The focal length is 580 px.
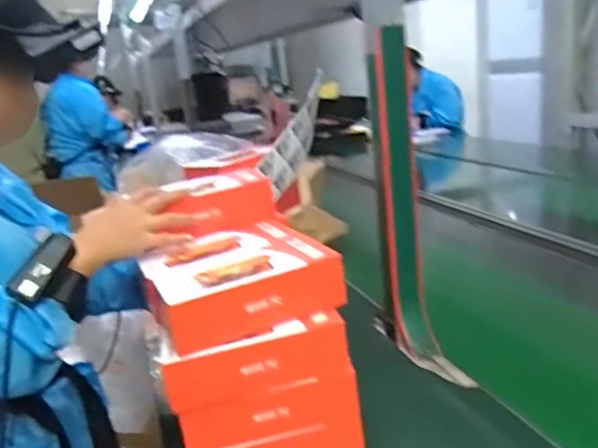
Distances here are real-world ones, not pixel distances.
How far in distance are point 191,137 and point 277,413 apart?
1318mm

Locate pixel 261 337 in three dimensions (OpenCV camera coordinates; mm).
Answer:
(-37, 112, 567)

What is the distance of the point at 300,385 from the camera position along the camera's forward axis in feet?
1.933

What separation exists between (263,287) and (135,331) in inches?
22.16

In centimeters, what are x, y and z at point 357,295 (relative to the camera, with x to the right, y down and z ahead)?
(10.5, 12.9, 103.5)

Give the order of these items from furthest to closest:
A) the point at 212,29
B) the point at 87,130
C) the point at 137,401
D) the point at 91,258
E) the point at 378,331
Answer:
1. the point at 87,130
2. the point at 212,29
3. the point at 137,401
4. the point at 378,331
5. the point at 91,258

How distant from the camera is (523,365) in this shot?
1.959m

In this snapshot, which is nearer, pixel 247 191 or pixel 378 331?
pixel 247 191

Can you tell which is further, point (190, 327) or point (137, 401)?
point (137, 401)

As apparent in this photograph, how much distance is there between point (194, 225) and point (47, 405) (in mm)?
272

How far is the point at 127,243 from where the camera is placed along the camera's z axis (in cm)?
62.9

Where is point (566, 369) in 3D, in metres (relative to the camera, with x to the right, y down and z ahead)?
(0.850, 0.463, 1.834)

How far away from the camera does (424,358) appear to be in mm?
812

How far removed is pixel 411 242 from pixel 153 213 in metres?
0.356

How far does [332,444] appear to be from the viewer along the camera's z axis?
614 mm

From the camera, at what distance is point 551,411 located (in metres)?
1.831

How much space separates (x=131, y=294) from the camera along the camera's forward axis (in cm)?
87.2

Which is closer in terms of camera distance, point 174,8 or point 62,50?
point 62,50

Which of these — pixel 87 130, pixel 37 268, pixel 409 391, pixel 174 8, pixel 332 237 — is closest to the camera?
pixel 37 268

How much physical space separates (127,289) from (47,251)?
32.0 cm

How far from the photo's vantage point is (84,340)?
1.233m

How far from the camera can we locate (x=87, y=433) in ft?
2.487

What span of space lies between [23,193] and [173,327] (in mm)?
387
